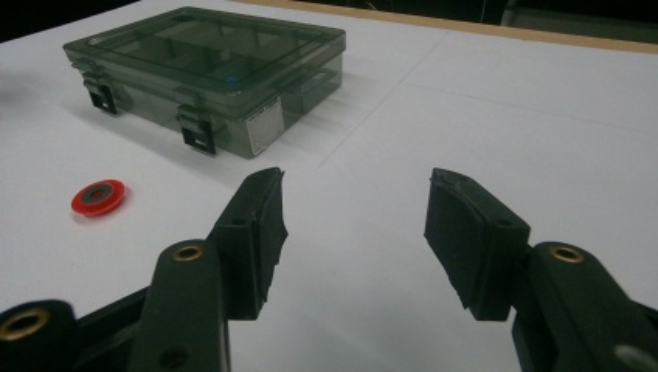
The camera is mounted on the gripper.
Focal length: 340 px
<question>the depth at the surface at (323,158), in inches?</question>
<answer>9.0</answer>
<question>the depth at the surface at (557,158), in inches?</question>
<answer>8.6</answer>
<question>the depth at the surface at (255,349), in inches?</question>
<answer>5.4</answer>
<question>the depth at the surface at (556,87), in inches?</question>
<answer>11.3</answer>
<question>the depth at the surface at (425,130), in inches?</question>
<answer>9.8</answer>
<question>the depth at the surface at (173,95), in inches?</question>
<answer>8.9</answer>
